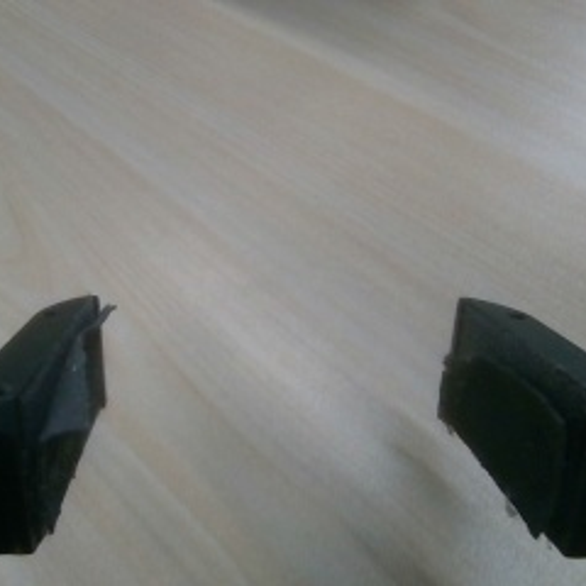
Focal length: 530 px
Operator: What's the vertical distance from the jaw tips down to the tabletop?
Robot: 1.0 in
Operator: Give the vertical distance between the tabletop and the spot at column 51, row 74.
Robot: 0.0 in
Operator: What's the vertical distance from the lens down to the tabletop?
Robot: 4.9 in
